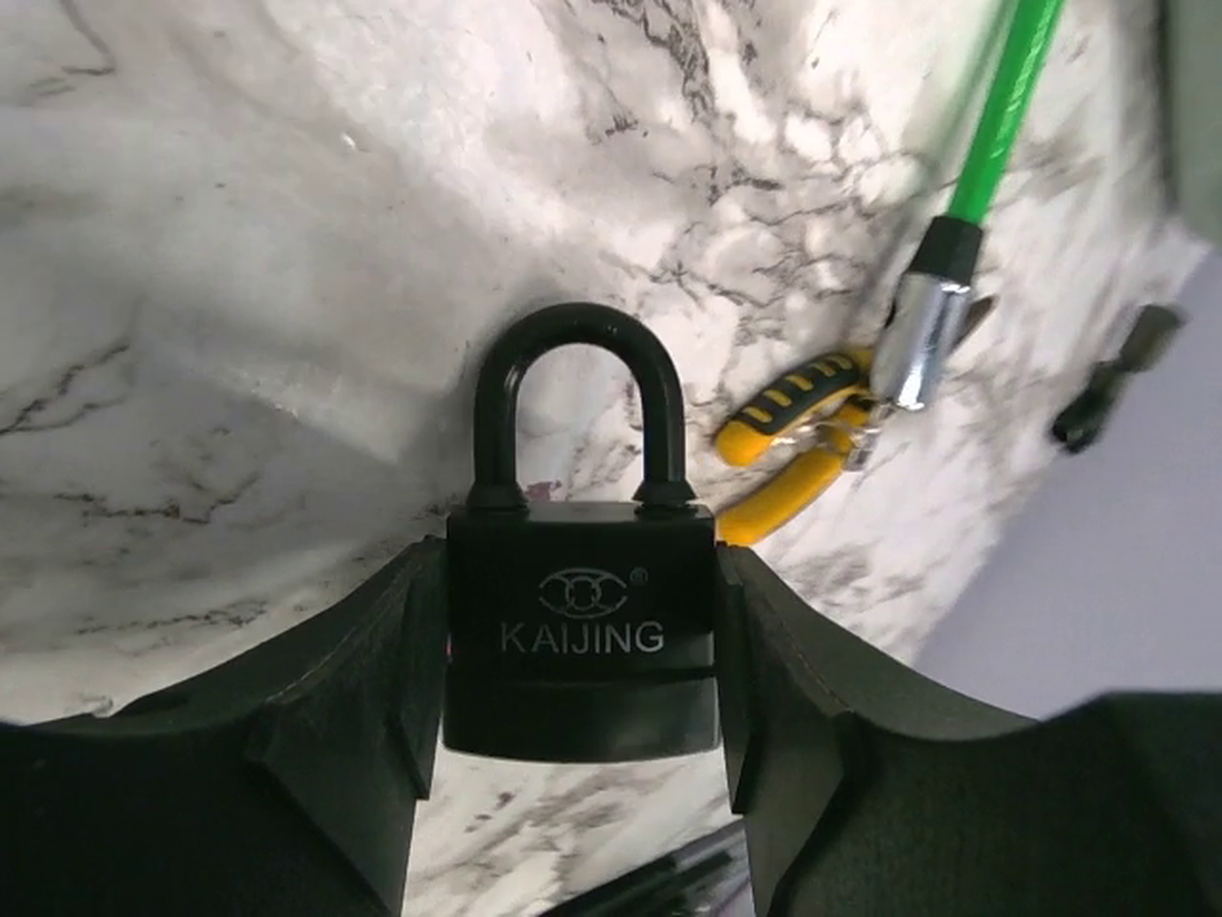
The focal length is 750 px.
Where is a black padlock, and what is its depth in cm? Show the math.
Position in the image: (579, 600)
Endpoints: (581, 304), (581, 761)
Apparent size = 761 - 304 = 457 px
Actual size ≈ 8.6 cm
Distance from the camera = focal length × actual size / apparent size = 750 × 8.6 / 457 = 14.1 cm
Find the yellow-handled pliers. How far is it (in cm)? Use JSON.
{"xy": [833, 377], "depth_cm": 23.3}
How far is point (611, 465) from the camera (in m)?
0.199
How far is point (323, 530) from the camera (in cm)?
14.5
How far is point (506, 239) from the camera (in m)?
0.138
